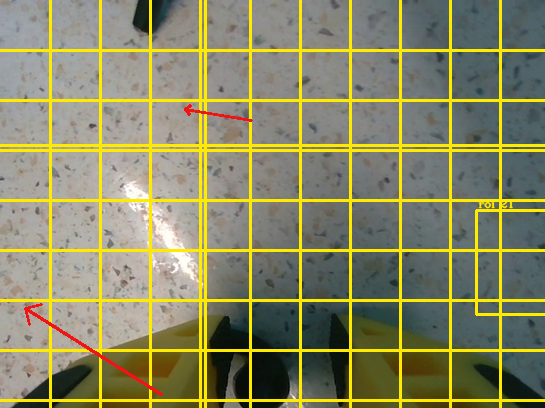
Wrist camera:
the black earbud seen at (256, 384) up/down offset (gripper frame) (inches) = 0.5 down
